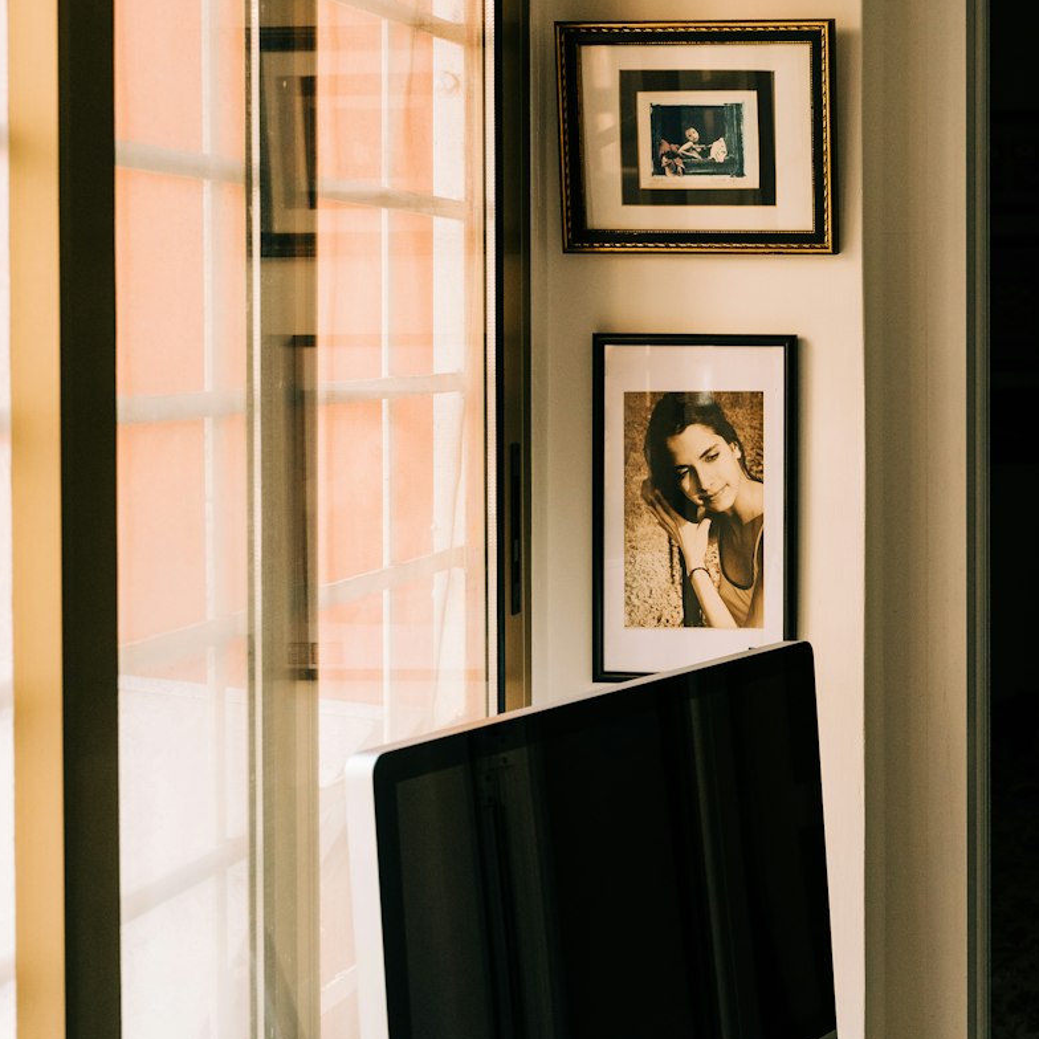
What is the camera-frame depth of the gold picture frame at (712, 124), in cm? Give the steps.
Opposite edges: (558, 136), (834, 136)
Actual size parallel to the image plane ~ 30.4 cm
Apparent size = 834 - 558 = 276 px
Focal length ~ 1980 px
Distance from the camera = focal length * actual size / apparent size = 1980 * 30.4 / 276 = 218.1 cm
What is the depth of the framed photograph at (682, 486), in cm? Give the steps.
Opposite edges: (693, 335), (693, 665)
Actual size parallel to the image plane ~ 37.4 cm
Apparent size = 665 - 335 = 330 px
Distance from the camera = focal length * actual size / apparent size = 1980 * 37.4 / 330 = 224.4 cm
